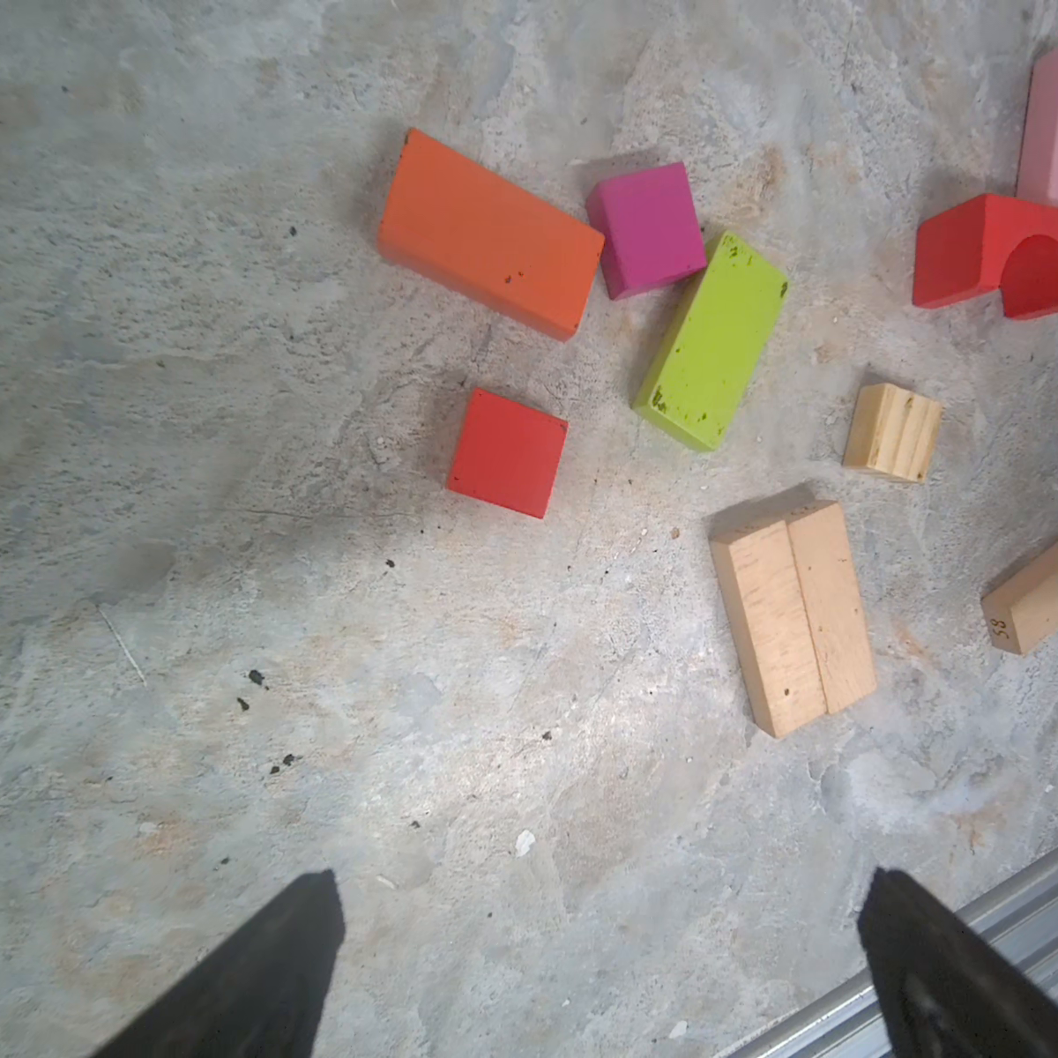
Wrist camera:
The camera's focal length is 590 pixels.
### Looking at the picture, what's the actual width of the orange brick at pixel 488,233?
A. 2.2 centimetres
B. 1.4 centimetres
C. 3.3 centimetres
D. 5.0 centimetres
C.

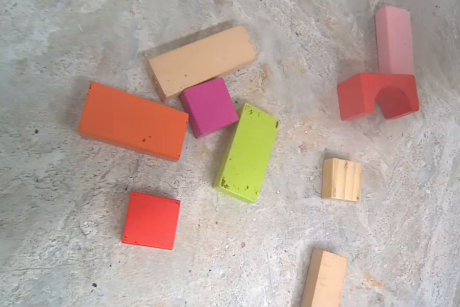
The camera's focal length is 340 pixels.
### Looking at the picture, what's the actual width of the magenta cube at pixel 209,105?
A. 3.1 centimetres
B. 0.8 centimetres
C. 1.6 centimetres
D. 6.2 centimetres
A.

